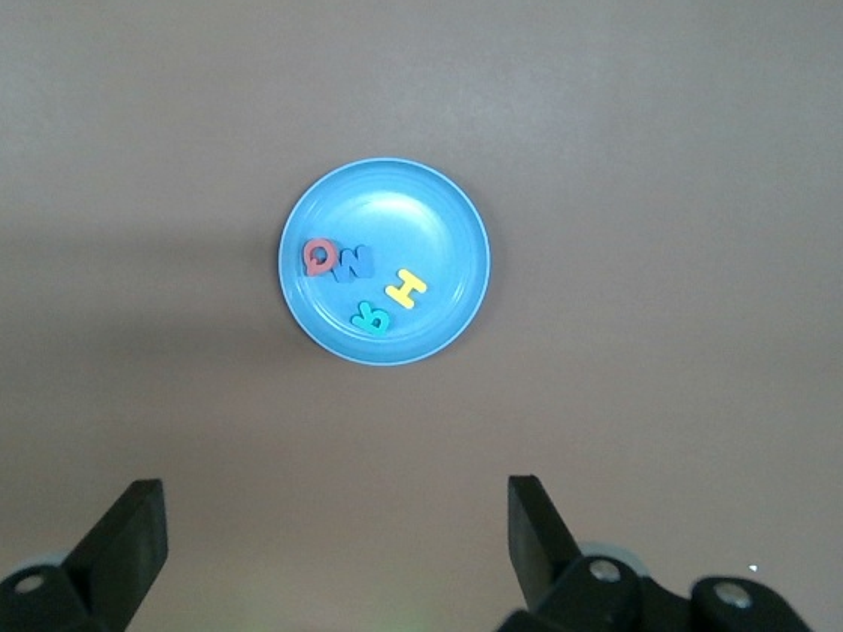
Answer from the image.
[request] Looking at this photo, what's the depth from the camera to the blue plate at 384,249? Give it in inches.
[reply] Approx. 22.1 in
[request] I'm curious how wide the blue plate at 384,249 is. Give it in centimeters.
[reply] Approx. 19.7 cm
